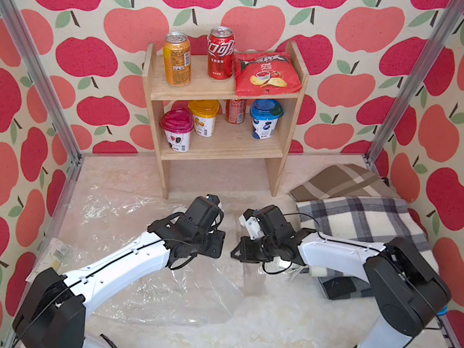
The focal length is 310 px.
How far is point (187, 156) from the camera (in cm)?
93.8
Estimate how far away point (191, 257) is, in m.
0.732
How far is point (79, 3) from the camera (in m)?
0.849
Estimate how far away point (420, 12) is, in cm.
87.3
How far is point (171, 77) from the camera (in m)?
0.767
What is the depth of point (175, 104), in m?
1.104
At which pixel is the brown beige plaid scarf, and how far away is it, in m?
(344, 178), 1.100 m
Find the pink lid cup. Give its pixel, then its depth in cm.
(177, 124), 87.6 cm
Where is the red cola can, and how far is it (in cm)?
(220, 42), 73.1 cm
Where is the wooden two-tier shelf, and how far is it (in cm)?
(230, 143), 98.2 cm
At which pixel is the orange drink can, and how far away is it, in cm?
(177, 45), 71.9 cm
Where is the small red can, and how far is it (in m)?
(236, 110), 0.980 m
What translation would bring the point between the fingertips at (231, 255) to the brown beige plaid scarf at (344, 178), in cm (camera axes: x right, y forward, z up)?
41.3, 18.6, 22.7
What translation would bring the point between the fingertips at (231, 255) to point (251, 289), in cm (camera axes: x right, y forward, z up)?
5.6, -1.3, -9.5
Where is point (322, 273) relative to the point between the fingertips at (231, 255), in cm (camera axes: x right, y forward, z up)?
24.8, -5.4, -3.9
